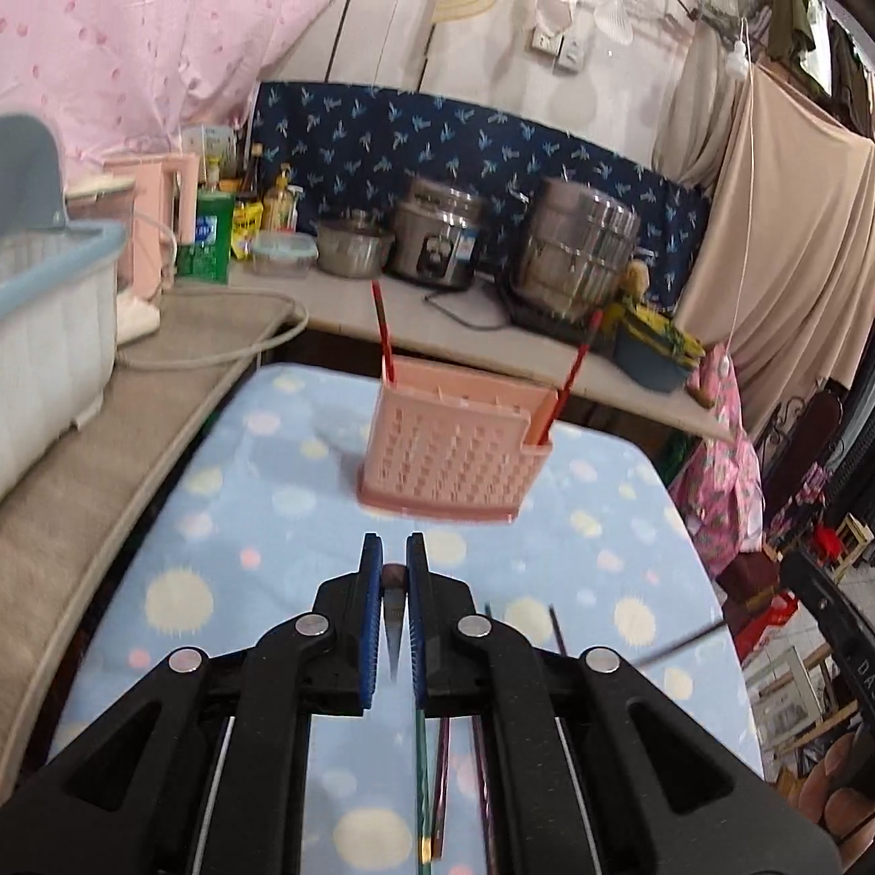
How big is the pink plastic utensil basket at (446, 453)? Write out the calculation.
Actual span ~ 15.9 cm
Edge pixels: (443, 518), (476, 371)
Apparent span = sqrt((476 - 443)**2 + (518 - 371)**2) = 151 px
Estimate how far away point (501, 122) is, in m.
0.887
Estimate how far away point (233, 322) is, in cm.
56.8
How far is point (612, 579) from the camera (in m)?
0.407
